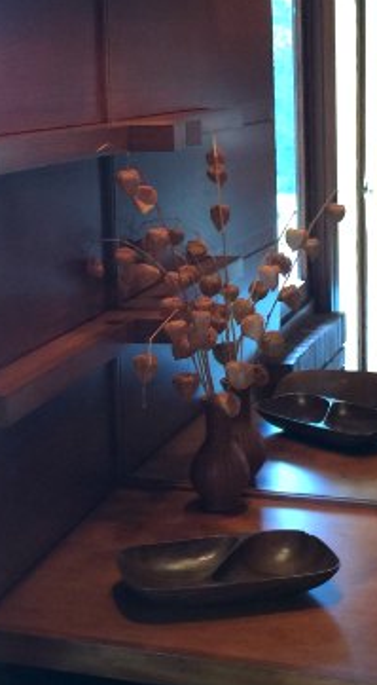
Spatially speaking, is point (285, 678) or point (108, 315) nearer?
point (285, 678)

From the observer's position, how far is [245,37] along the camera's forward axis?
2.02 m

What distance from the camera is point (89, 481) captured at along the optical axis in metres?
1.93

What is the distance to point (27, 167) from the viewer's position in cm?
143

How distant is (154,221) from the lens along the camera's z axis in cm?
201

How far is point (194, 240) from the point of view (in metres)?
1.91

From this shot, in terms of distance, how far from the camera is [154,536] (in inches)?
72.5

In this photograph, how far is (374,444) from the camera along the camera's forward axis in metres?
2.04

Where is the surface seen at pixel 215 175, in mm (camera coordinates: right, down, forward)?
(40, -254, 1867)

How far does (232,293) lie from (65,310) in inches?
9.7

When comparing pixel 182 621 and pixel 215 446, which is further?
pixel 215 446

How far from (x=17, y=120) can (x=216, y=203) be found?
1.91 feet

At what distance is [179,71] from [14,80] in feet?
1.73

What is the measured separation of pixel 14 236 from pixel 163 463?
0.62 meters

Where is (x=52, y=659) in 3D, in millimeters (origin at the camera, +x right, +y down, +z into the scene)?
(-169, 390, 1538)

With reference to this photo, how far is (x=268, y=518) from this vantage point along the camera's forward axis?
1.88m

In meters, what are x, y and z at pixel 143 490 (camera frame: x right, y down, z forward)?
(-0.07, 0.24, 2.03)

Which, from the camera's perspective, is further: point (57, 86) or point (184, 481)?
point (184, 481)

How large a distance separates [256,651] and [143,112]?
88 centimetres

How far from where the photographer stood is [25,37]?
160 centimetres

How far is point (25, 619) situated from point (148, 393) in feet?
2.01
